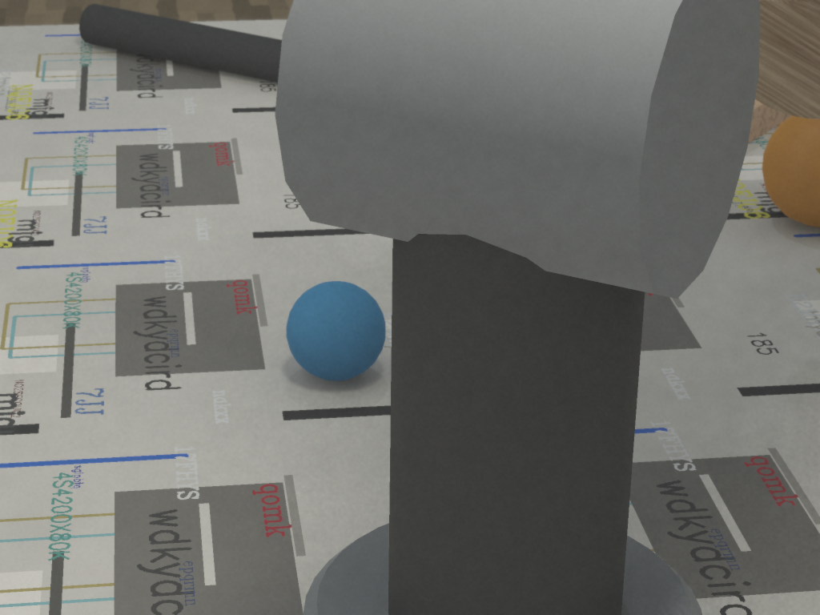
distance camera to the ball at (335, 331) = 29 inches.
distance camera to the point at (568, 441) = 20 inches.
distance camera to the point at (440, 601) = 21 inches.
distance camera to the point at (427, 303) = 19 inches.
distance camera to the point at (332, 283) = 30 inches.
